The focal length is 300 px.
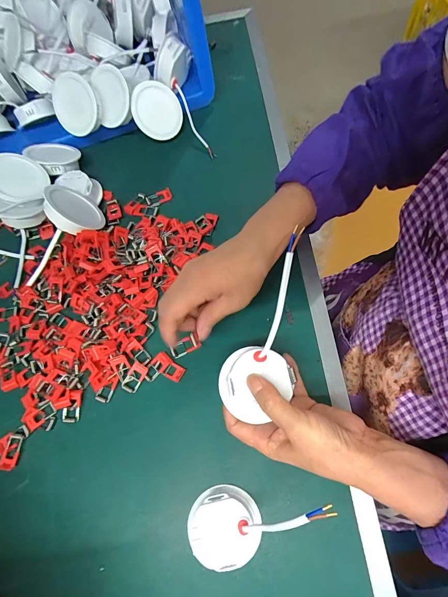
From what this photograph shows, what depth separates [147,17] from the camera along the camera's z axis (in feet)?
1.803

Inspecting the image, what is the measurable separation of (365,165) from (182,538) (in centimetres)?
42.4

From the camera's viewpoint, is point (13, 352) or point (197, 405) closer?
point (197, 405)

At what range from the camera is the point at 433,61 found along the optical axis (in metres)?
0.252

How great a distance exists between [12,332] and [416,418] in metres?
0.479

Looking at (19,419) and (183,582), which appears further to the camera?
(19,419)

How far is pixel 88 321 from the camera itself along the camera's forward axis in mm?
387

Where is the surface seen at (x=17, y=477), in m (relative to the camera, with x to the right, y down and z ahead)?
(-0.224, 0.200, 0.323)

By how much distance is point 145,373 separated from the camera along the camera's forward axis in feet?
1.141

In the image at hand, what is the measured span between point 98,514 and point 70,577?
57mm

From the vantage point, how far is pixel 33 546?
0.291 meters

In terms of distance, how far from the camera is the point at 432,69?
253 millimetres

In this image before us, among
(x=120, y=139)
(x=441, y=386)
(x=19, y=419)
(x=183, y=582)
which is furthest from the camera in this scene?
(x=120, y=139)

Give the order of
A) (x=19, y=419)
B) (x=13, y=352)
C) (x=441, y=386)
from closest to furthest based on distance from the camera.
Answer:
(x=441, y=386) < (x=19, y=419) < (x=13, y=352)

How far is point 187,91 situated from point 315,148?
297 millimetres

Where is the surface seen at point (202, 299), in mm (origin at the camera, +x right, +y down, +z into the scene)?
(-18, 5, 277)

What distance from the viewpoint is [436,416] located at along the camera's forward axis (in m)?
0.251

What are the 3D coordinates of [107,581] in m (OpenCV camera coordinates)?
(-0.112, 0.278, 0.269)

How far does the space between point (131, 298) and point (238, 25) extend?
0.556 meters

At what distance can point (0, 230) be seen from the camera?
0.481 meters

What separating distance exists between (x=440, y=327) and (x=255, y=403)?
0.161 meters

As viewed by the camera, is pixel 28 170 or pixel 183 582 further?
pixel 28 170

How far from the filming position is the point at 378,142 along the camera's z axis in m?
0.305
